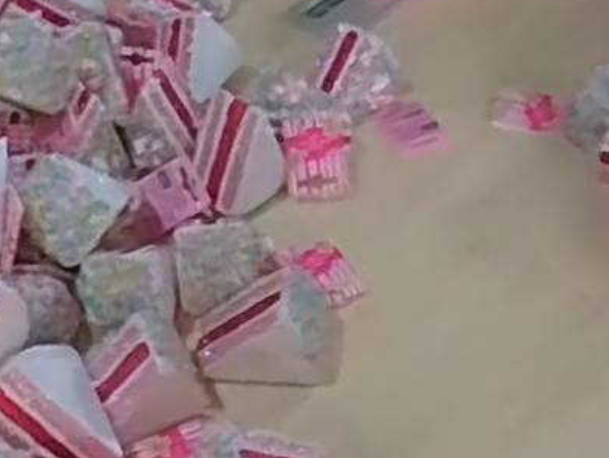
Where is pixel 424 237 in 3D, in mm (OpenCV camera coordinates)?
(89, 6, 762)

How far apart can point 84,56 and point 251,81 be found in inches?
5.63

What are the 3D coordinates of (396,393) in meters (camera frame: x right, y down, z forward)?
(0.062, 0.113, 0.701)

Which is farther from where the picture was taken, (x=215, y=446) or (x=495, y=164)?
(x=495, y=164)

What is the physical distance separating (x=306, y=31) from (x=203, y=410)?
0.471 m

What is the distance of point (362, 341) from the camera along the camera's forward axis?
72.5 centimetres

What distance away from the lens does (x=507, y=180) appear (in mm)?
811

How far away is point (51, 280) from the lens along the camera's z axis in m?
0.668

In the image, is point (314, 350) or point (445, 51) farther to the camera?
point (445, 51)

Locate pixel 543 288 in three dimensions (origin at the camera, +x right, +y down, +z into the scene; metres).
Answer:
(0.167, 0.041, 0.723)

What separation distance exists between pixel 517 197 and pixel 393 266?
0.401 ft

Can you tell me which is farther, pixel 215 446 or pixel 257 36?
pixel 257 36

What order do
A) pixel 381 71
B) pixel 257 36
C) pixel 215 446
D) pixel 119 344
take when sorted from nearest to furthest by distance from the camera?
pixel 215 446 < pixel 119 344 < pixel 381 71 < pixel 257 36

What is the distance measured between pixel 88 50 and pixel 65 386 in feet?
1.011

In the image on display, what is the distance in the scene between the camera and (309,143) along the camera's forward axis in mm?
814

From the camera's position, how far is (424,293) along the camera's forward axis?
727 millimetres

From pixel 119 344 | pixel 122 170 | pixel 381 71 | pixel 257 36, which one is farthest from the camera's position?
pixel 257 36

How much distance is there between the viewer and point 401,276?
74.1cm

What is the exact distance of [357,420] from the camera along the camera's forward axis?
70.1cm

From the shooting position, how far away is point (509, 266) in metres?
0.732

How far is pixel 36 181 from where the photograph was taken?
696mm

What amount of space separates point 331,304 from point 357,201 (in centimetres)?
10.6

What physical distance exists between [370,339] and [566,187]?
0.218 m
